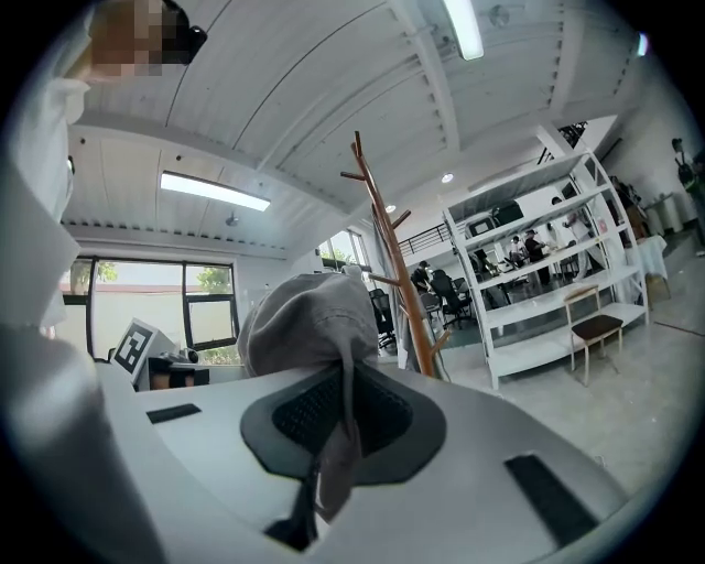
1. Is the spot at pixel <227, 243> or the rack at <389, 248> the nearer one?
The rack at <389, 248>
